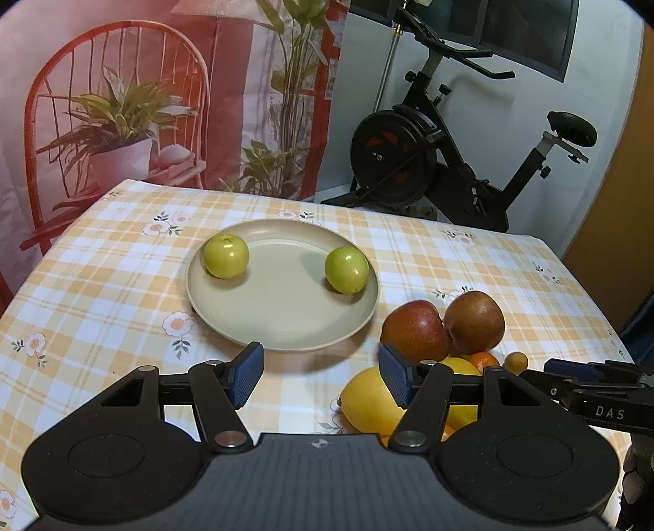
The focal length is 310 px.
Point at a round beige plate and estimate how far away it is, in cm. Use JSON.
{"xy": [229, 323], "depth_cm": 27.2}
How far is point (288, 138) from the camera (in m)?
0.856
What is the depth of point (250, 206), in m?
0.455
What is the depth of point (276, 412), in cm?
22.0
